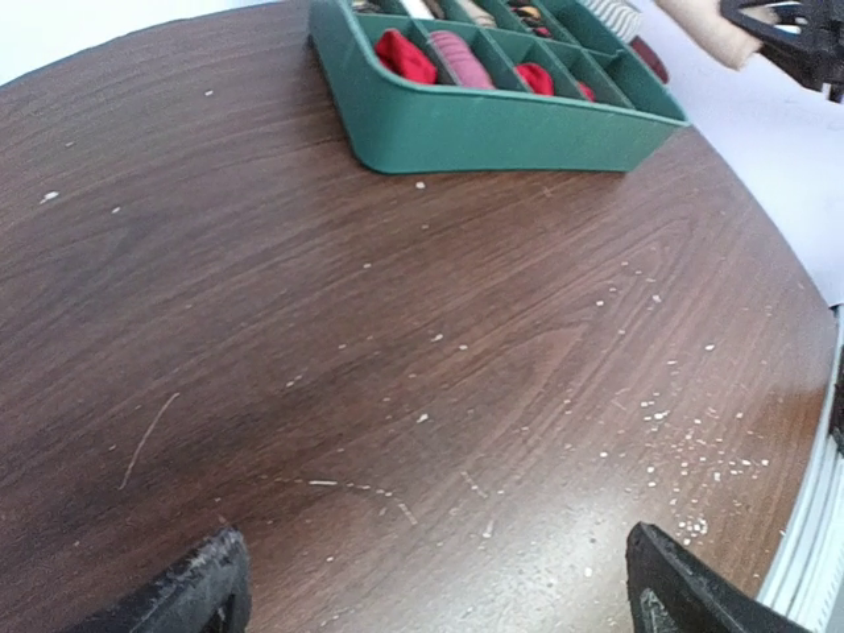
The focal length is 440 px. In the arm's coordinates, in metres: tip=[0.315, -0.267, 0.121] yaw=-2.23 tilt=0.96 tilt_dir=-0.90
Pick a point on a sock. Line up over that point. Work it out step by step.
Sock: pixel (397, 52)
Where the gripper would land: (362, 547)
Offset right in the picture: about -0.016 m, after correcting for the viewing angle (in raw pixels, the point is right of the landing spot)
Offset up in the picture: about 0.281 m
Picture right, in the arm's axes = (cos(yaw), sin(yaw)) = (cos(-2.23), sin(-2.23)) = (-0.612, -0.790)
Picture up, in the arm's axes = (-sin(yaw), cos(yaw)) = (0.790, -0.612)
Move = offset right * picture right + offset up * picture up = -0.016 * (-0.612, -0.790) + 0.281 * (0.790, -0.612) = (0.232, -0.159) m
Target = tip + move = (0.315, -0.267) + (0.232, -0.159) = (0.547, -0.426) m
Distance to move = sqrt(0.232^2 + (-0.159)^2) = 0.281 m
Lined up to begin with (within 0.02 m)? 0.281 >= 0.02, so no
